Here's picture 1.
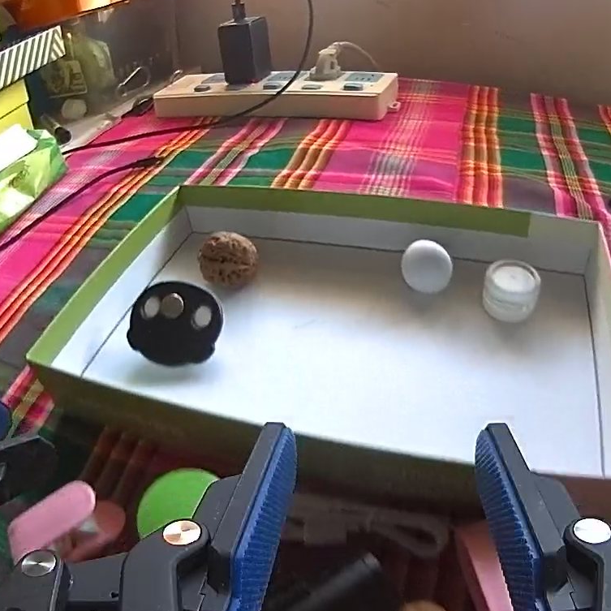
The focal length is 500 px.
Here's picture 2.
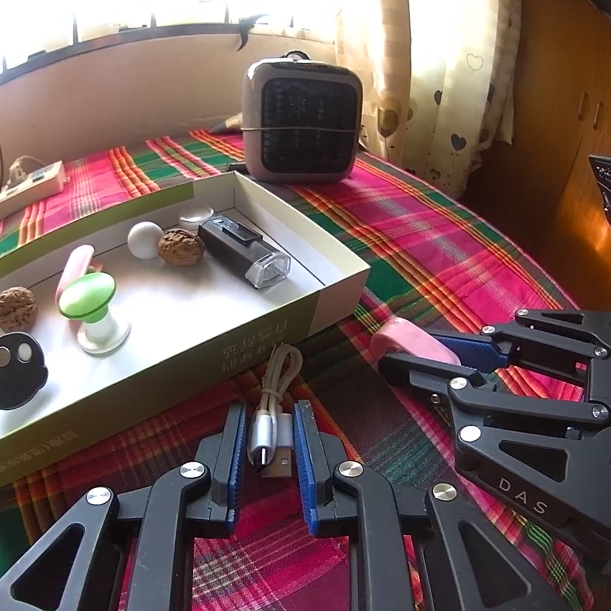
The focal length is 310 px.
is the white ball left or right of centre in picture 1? Right.
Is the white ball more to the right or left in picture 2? Left.
